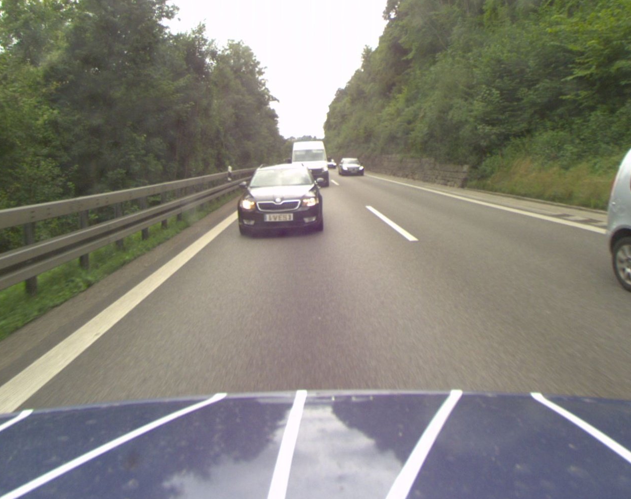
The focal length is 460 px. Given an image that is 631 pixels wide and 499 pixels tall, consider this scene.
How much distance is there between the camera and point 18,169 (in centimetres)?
1548

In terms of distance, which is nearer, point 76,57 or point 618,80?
point 618,80

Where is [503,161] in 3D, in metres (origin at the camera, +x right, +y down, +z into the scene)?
(7.22, -3.40, 17.58)

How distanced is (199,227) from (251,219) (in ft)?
11.3

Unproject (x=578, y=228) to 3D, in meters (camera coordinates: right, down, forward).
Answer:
(3.20, -0.28, 5.75)

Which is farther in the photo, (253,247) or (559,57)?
(559,57)

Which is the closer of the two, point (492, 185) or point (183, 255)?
point (183, 255)

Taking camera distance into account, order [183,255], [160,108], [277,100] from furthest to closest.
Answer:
[277,100] → [160,108] → [183,255]

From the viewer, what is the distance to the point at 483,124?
18727 mm

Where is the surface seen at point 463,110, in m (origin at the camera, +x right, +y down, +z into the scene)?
(6.55, -6.15, 19.81)

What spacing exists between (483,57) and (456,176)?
21.4ft

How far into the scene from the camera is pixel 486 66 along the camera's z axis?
65.3 feet

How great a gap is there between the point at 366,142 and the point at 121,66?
124 ft

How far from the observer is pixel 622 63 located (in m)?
13.9

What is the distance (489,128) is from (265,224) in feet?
42.6

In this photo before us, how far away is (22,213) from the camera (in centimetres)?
1315

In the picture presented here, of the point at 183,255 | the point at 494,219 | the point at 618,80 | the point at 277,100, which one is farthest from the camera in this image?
the point at 277,100

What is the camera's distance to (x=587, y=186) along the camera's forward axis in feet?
20.1

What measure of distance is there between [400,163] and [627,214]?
28478mm

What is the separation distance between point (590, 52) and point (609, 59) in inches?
36.8

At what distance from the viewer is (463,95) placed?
21.2 metres

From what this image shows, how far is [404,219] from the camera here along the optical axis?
11.6m

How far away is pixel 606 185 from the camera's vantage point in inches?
209
